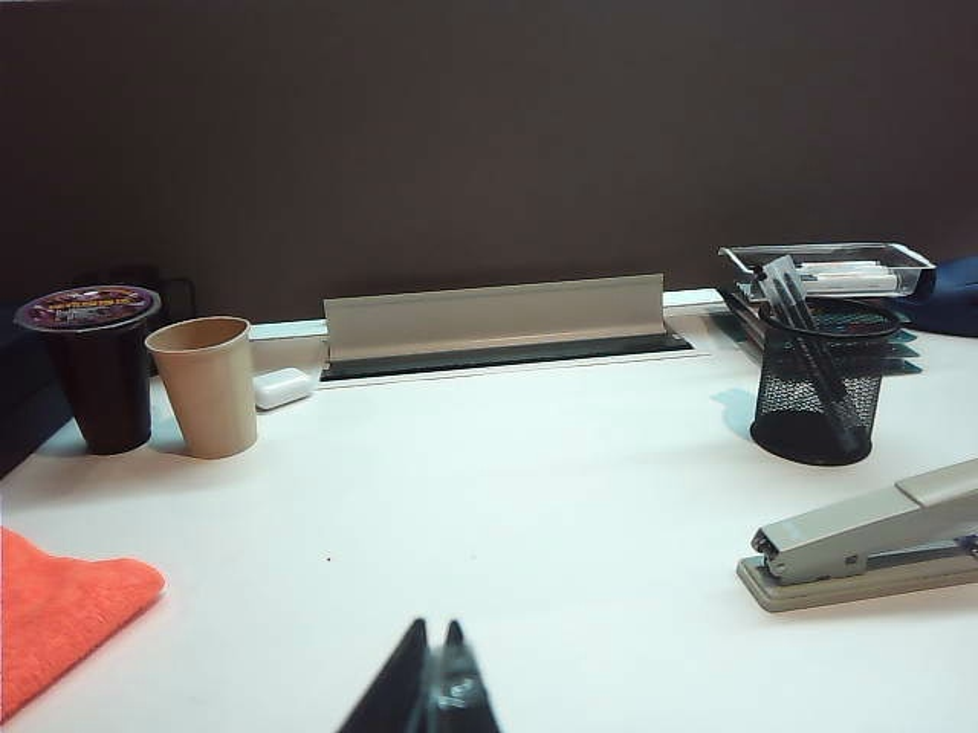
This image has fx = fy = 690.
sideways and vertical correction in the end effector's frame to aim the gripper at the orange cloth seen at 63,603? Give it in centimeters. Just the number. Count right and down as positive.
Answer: -21.9, 20.1
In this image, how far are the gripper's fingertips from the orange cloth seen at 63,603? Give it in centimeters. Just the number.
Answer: 35.2
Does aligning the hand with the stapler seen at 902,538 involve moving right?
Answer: yes
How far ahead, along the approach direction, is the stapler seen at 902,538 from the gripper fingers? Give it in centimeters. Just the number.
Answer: 21.2
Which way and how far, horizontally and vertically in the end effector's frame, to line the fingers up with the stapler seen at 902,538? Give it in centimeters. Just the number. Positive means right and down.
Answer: 21.5, 17.4
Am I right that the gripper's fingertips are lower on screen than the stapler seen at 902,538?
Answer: yes
